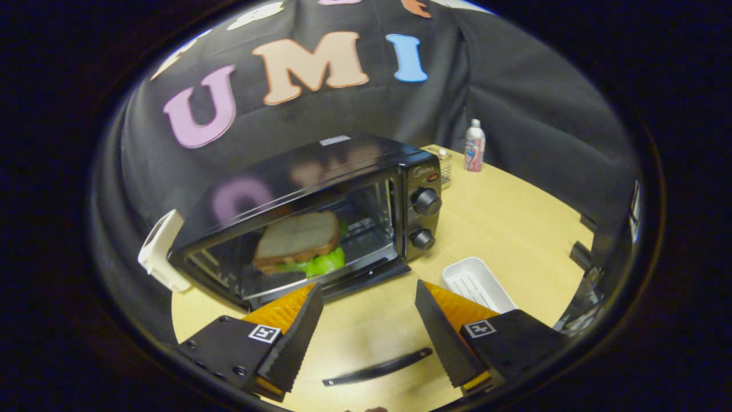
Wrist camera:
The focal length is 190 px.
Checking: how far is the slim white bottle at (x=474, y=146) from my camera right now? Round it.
18 in
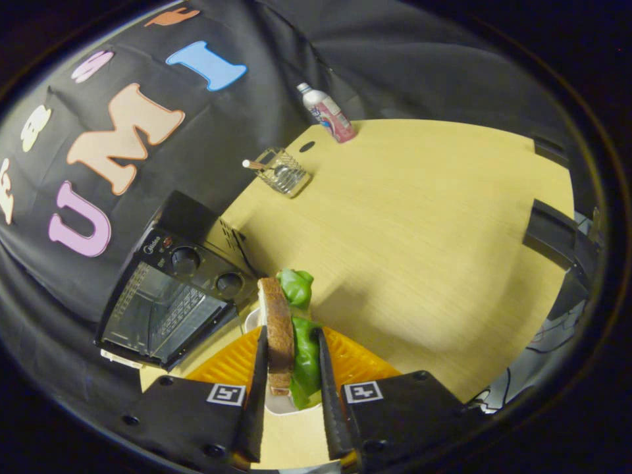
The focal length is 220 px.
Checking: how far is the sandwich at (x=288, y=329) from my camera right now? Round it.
4 in
